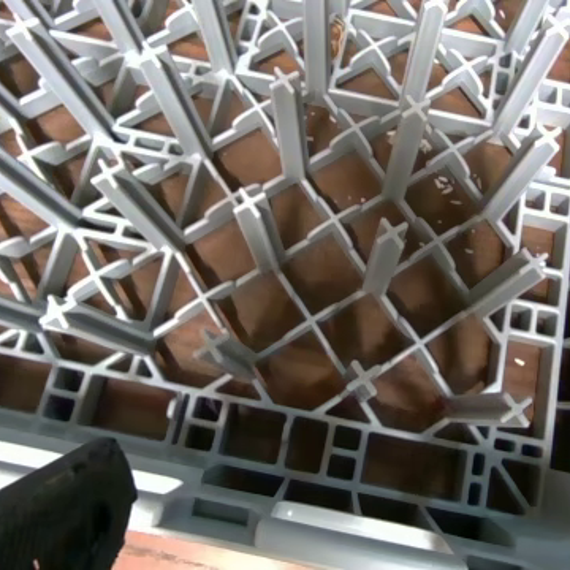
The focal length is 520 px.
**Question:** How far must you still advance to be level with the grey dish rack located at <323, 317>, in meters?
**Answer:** 0.155 m

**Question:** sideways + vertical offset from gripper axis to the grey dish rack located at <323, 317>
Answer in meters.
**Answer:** 0.018 m to the left, then 0.056 m down

